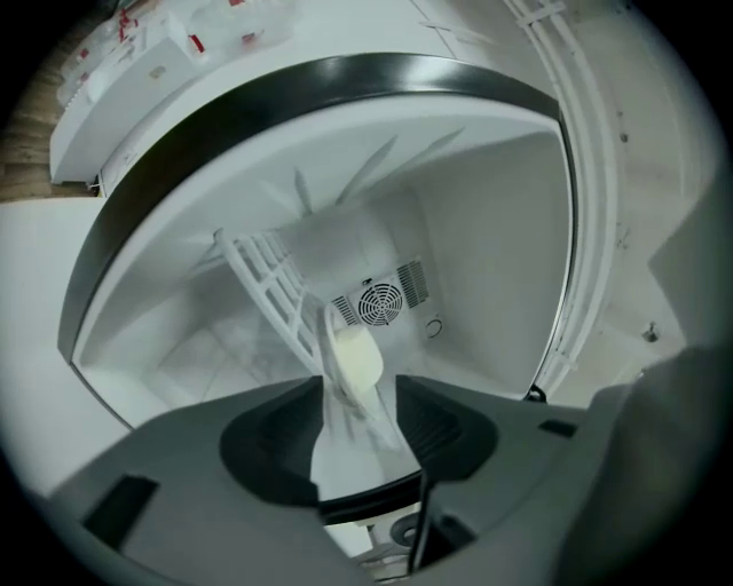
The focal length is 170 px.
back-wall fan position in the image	[379, 303]
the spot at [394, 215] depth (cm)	25.4
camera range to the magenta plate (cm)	No magenta plate visible
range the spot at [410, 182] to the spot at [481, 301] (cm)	21.7
